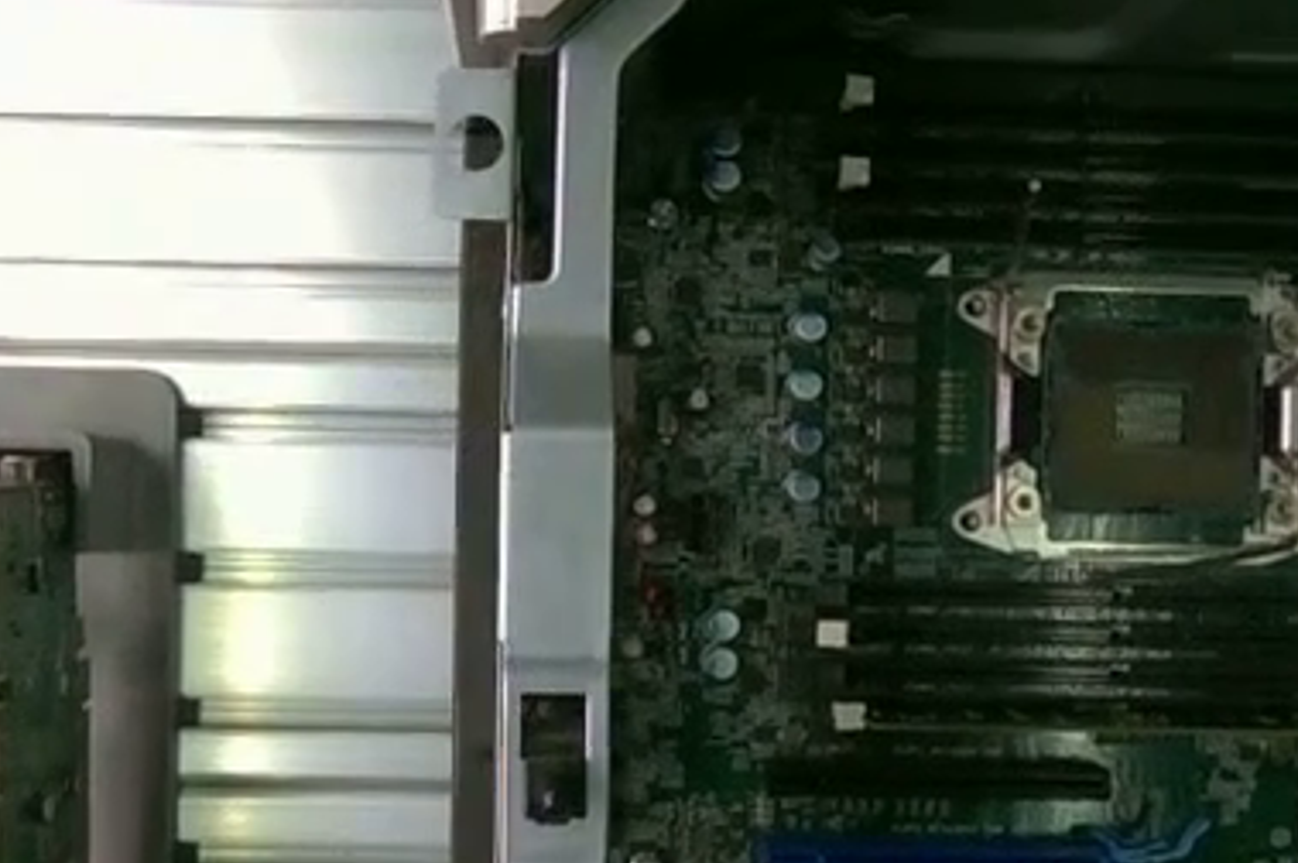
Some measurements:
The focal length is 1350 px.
What does the square chip at [1149, 422] measure across? Answer: Side to side, the width of the square chip at [1149, 422] is about 5.7 centimeters.
